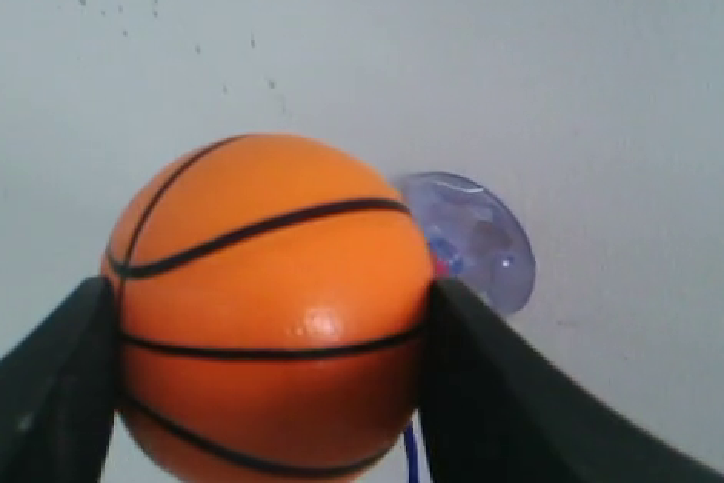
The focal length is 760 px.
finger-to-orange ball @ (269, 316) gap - 2.2 cm.
